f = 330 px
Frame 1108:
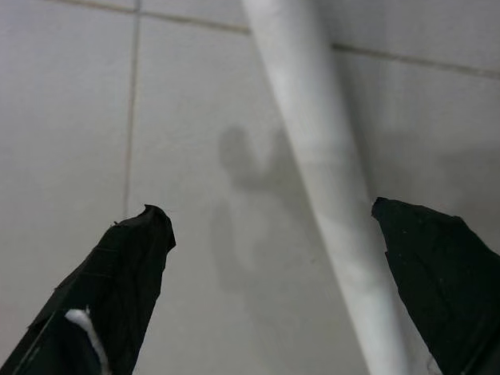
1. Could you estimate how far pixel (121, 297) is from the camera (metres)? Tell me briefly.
Estimated at 0.069 metres.
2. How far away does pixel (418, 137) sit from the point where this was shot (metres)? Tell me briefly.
About 0.168 metres from the camera.
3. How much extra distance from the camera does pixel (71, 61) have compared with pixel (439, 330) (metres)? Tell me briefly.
It's 0.115 metres deeper.
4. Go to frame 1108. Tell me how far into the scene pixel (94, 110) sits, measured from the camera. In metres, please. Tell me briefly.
Close to 0.194 metres.
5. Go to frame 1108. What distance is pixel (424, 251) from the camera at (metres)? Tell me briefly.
Looks like 0.078 metres.
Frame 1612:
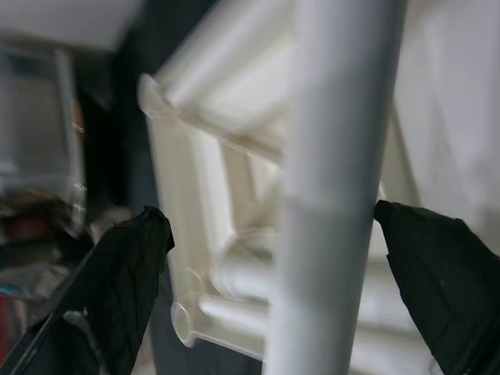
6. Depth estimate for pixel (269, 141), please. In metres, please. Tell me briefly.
I'd estimate 0.287 metres.
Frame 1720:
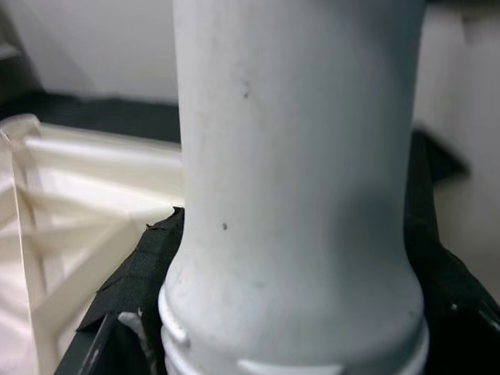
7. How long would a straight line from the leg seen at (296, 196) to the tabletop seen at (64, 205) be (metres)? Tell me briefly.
It's about 0.346 metres.
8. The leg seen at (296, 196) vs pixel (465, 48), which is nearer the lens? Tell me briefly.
The leg seen at (296, 196), by the look of it.
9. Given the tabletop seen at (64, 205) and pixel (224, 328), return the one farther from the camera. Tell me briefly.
My answer is the tabletop seen at (64, 205).
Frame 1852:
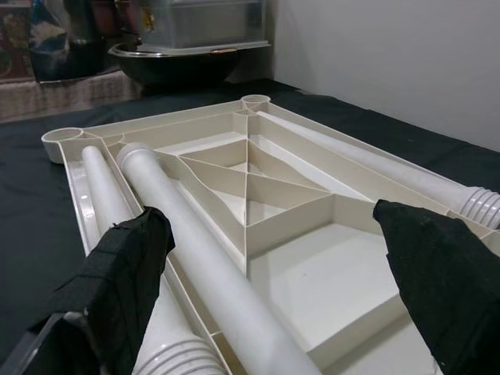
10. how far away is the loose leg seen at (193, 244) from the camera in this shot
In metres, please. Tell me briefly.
I'd say 0.237 metres.
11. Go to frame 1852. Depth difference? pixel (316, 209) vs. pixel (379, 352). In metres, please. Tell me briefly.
by 0.105 metres
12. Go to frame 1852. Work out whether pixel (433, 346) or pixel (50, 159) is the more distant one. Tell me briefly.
Pixel (50, 159) sits farther back.
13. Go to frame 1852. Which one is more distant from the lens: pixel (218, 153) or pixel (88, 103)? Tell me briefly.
That's pixel (88, 103).
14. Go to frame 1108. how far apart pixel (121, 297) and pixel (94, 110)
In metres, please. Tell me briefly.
Just about 0.157 metres.
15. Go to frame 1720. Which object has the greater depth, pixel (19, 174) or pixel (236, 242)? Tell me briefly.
That's pixel (19, 174).
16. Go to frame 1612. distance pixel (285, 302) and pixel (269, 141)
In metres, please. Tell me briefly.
Approximately 0.205 metres.
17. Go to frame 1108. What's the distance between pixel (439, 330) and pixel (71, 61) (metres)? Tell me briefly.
Around 0.212 metres.
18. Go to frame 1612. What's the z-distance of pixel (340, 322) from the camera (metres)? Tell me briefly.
About 0.093 metres from the camera.
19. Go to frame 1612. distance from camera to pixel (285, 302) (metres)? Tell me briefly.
0.096 metres.
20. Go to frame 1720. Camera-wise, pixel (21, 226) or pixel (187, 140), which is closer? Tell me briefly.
It's pixel (187, 140).
